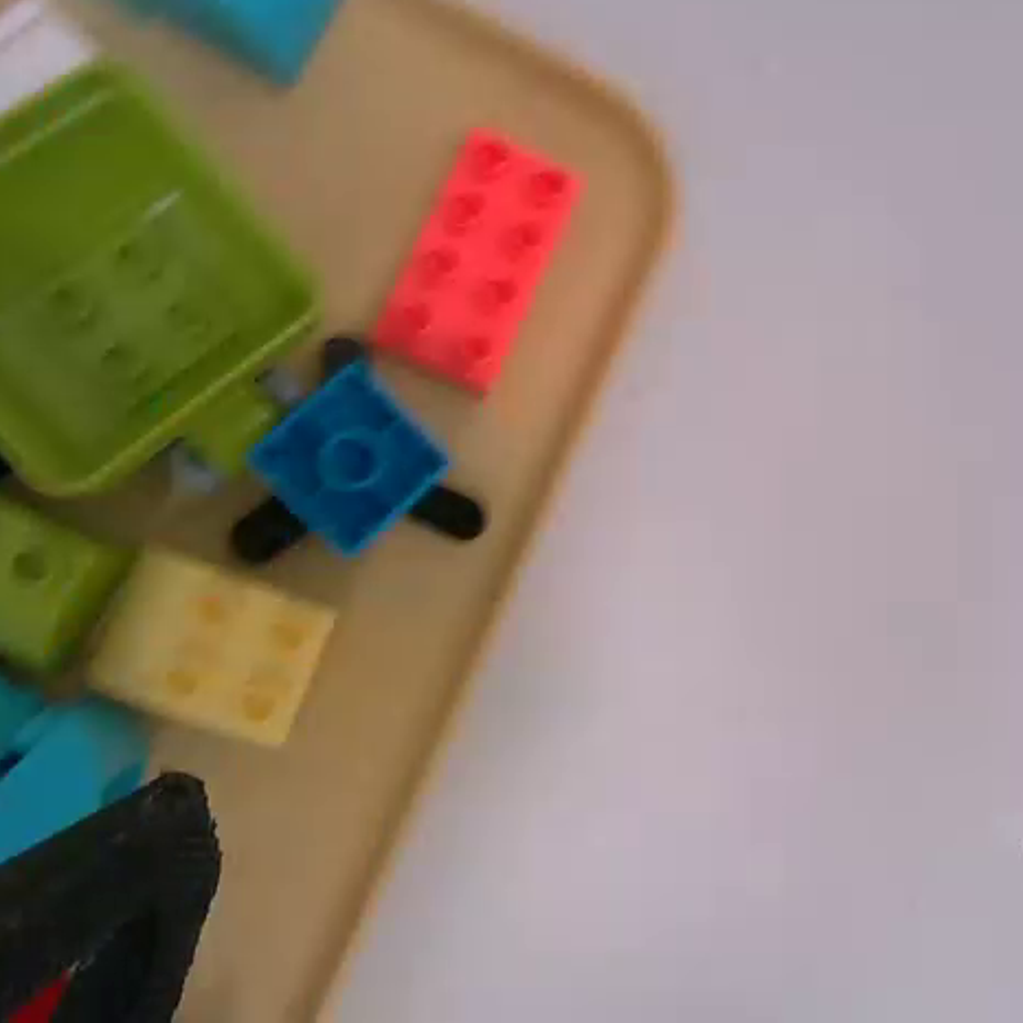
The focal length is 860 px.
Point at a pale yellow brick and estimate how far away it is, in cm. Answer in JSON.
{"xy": [211, 646], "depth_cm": 18.5}
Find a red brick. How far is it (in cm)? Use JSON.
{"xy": [479, 262], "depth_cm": 21.4}
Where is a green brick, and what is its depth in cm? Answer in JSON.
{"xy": [12, 574], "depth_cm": 16.7}
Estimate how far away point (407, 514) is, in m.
0.215
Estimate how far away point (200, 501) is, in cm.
20.5
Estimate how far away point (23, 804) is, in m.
0.167
